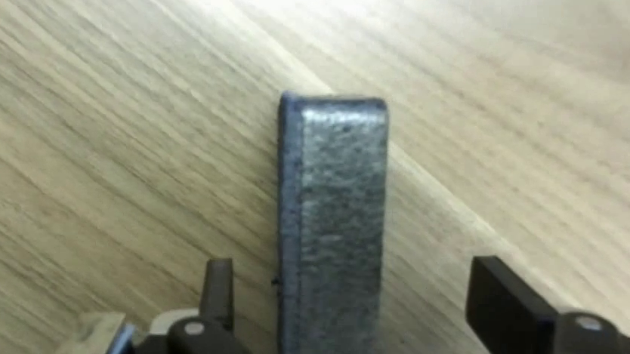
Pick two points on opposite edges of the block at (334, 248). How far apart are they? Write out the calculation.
Real size ≈ 3.2 cm
Edges: (279, 246), (382, 251)
Size in pixels = √((382 - 279)² + (251 - 246)²) = 103 px
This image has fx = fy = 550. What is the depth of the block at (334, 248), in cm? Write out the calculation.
Depth = focal length · real size / size in pixels = 550 · 3.2 / 103 = 17.1 cm
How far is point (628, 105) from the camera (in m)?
0.19
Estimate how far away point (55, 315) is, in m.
0.22
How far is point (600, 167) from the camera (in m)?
0.20
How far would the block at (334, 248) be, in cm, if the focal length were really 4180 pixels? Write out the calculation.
Depth = focal length · real size / size in pixels = 4180 · 3.2 / 103 = 129.9 cm
